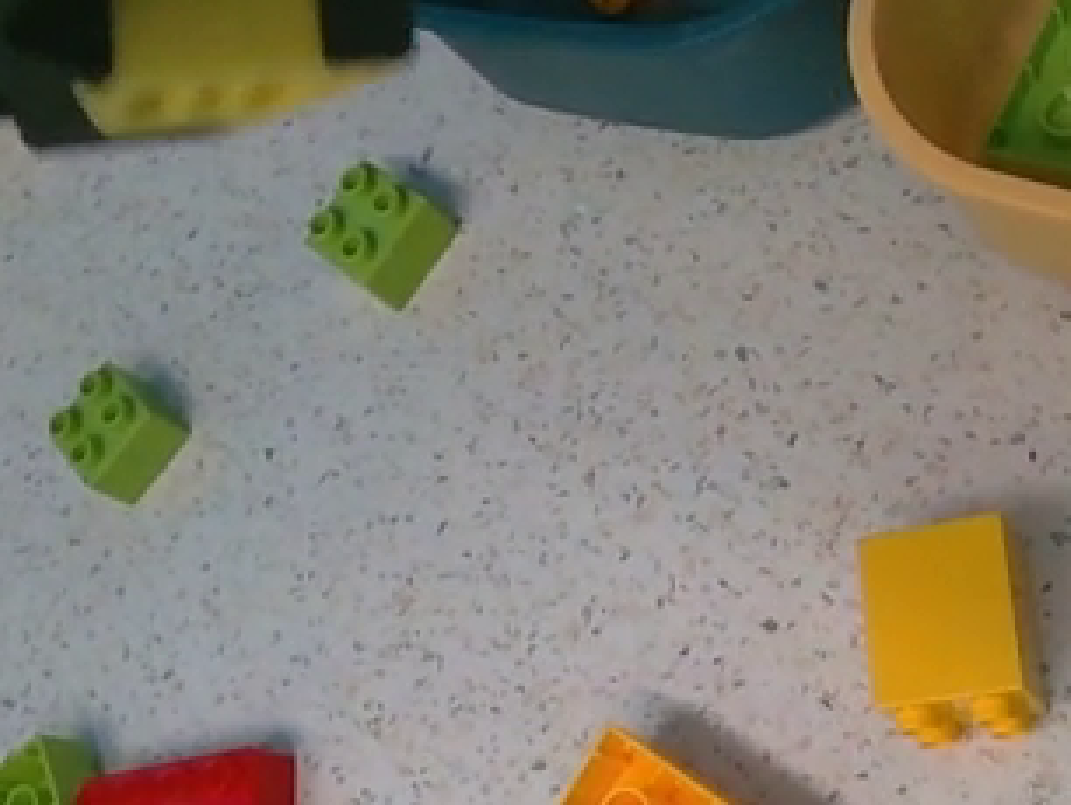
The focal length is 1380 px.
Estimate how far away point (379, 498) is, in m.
0.399
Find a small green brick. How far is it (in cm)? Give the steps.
Pixel: (379, 229)
Edges: (332, 198), (428, 268)
Span in the image = sqrt((428 - 332)**2 + (268 - 198)**2) = 119 px
Real span ~ 3.6 cm
Depth = focal length * real span / span in the image = 1380 * 3.6 / 119 = 41.7 cm
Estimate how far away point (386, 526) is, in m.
0.396
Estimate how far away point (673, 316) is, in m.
0.371
